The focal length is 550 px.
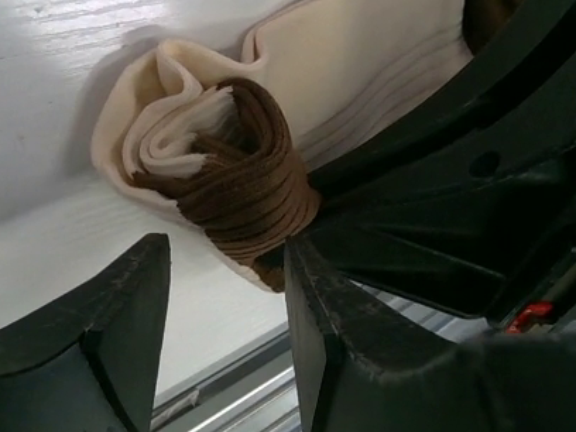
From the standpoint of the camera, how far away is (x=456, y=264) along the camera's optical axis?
0.190m

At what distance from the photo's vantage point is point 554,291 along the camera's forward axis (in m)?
0.182

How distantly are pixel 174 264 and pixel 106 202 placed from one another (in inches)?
1.72

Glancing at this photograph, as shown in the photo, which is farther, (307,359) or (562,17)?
(562,17)

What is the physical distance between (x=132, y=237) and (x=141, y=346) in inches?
3.15

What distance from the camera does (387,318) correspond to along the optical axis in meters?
0.090

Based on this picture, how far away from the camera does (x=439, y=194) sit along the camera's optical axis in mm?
169

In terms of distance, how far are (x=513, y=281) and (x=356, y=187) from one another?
0.058 meters

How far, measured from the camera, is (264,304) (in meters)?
0.258

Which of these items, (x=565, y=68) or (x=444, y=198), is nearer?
(x=565, y=68)

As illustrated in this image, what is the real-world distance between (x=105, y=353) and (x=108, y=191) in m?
0.095

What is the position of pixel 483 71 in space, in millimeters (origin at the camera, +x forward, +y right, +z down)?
(164, 57, -43)

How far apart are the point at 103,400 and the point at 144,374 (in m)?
0.031

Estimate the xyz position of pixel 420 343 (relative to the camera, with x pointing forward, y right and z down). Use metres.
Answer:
(0.076, 0.018, 0.017)

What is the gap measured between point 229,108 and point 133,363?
0.091 metres

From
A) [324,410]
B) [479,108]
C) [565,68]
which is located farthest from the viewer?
[479,108]

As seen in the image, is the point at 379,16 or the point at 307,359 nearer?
the point at 307,359

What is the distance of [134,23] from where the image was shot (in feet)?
0.483

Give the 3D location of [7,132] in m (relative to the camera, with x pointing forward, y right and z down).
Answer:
(0.139, -0.074, -0.022)

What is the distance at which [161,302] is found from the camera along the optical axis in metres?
0.136

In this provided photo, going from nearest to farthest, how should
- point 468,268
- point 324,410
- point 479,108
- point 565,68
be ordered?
point 324,410
point 565,68
point 479,108
point 468,268

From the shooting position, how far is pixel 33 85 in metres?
0.137

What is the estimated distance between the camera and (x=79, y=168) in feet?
0.521
